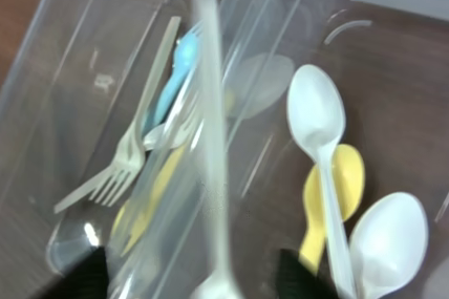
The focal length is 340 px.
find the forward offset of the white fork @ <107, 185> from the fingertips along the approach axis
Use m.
approx. 0.168 m
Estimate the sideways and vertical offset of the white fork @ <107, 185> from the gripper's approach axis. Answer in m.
0.071 m to the left and 0.081 m down
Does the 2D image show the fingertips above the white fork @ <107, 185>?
no
